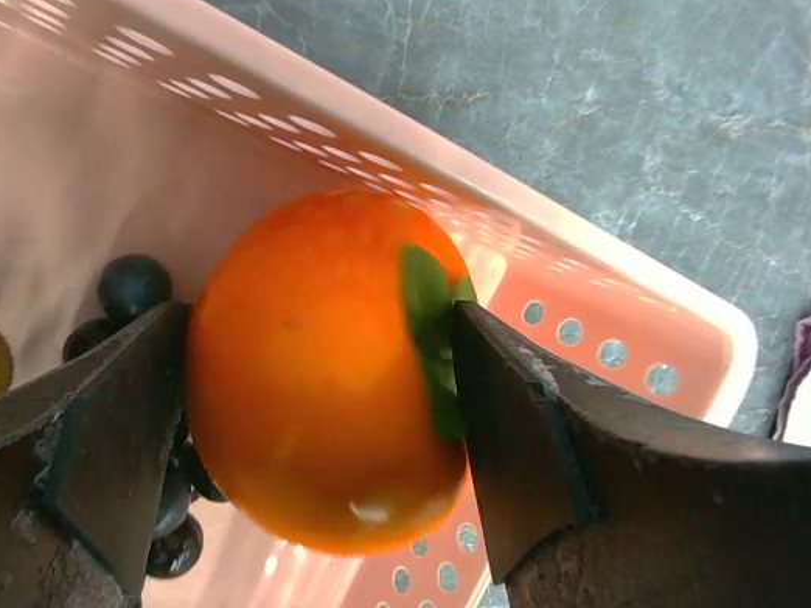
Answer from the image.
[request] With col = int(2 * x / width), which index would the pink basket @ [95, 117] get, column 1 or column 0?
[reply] column 0
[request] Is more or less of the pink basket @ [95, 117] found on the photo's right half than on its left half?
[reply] less
